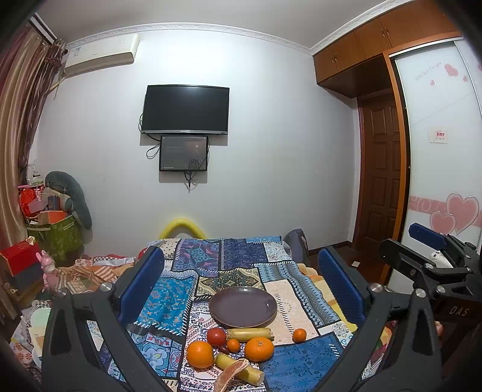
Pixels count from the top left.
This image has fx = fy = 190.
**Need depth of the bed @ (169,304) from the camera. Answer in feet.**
1.4 ft.

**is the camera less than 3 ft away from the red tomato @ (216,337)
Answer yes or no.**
Yes.

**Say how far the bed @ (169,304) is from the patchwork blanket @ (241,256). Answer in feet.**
1.4 ft.

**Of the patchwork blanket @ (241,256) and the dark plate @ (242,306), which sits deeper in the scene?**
The patchwork blanket.

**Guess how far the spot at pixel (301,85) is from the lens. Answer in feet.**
5.7 ft.

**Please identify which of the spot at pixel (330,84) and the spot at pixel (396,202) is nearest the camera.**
The spot at pixel (396,202).

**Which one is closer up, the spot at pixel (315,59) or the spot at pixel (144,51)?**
The spot at pixel (144,51).

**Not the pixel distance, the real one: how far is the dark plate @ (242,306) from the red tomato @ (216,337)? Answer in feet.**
0.5 ft.

